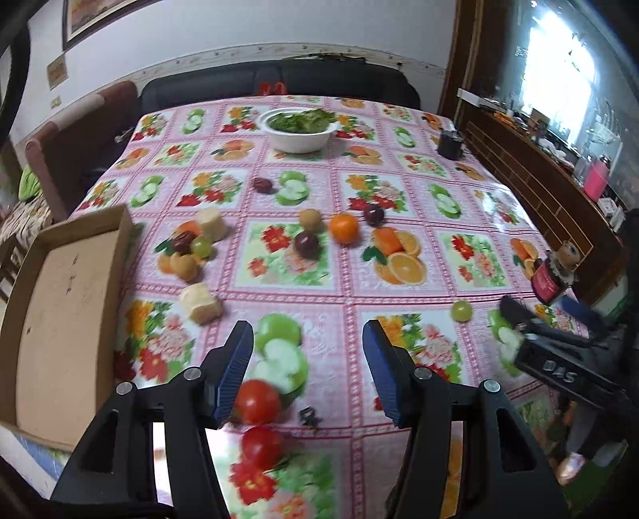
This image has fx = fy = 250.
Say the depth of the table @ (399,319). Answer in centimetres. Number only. 22.0
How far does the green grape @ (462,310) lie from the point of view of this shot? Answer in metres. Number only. 0.208
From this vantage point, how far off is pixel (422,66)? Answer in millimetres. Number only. 1180
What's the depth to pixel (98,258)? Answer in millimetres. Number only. 238
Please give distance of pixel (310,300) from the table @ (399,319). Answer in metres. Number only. 0.088
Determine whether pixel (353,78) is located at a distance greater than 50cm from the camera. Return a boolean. true
